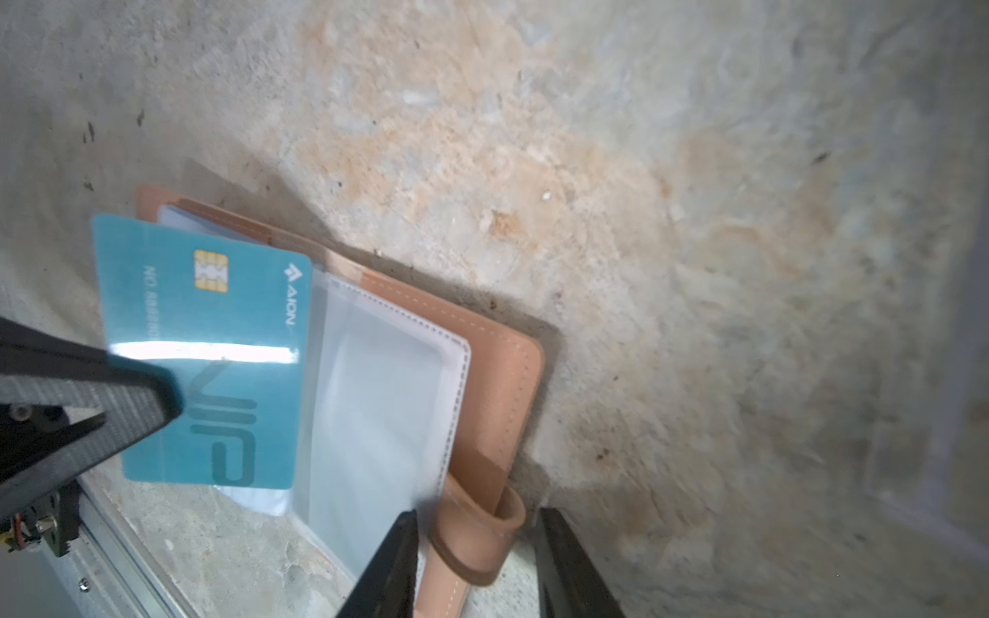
State the lateral offset of the teal VIP credit card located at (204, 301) with respect to the gripper tips.
(1) 8.6 centimetres left
(2) 8.6 centimetres right
1
how much to move the arm left or right and up or down so it lines up with the tan card holder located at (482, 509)
Use centimetres.
0.0 centimetres right, 0.5 centimetres up
vertical distance from gripper axis to the teal VIP credit card (tool frame)?
(1) 4.7 centimetres down
(2) 4.7 centimetres up
2
how much further does the gripper need to advance to be level with the teal VIP credit card
(1) 6.2 centimetres
(2) 3.7 centimetres
2
